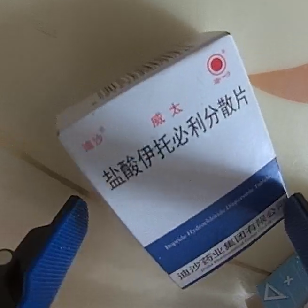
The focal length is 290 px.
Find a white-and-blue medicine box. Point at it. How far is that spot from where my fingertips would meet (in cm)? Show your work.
Where the fingertips would meet: at (187, 198), depth ≈ 13.1 cm
White-and-blue medicine box: at (174, 150), depth ≈ 9.4 cm
Forward = object depth - fingertip depth = 9.4 - 13.1 = -3.7 cm
Right of the fingertips ≈ -0.4 cm
Down from the fingertips ≈ -2.6 cm
Total distance = √(forward² + right² + down²) = √((-3.7)² + (-0.4)² + (-2.6)²) = 4.5 cm
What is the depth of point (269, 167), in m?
0.105
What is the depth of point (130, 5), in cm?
9.6
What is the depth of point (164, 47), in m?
0.103
